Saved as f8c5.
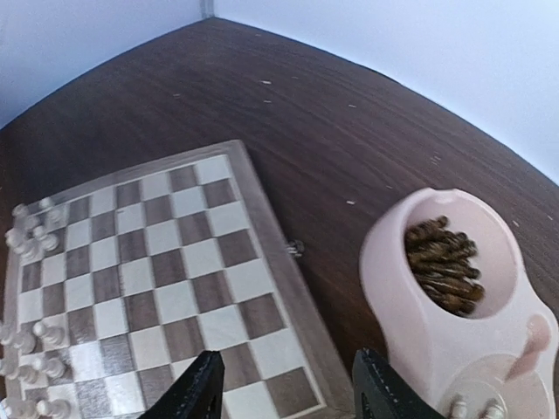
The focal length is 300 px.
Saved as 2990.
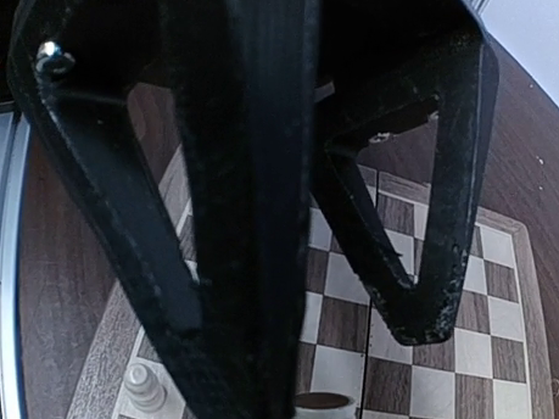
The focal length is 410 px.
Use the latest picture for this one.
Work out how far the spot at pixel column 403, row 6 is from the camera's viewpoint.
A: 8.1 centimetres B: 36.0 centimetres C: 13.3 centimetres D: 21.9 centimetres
A: 8.1 centimetres
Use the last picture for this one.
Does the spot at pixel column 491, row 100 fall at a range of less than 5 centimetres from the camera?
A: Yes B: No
B: No
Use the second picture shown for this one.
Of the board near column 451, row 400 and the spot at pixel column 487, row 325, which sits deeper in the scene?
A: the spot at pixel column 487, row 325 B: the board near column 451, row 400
A: the spot at pixel column 487, row 325
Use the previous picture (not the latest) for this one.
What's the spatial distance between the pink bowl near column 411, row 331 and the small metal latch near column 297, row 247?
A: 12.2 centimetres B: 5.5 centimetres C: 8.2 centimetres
A: 12.2 centimetres
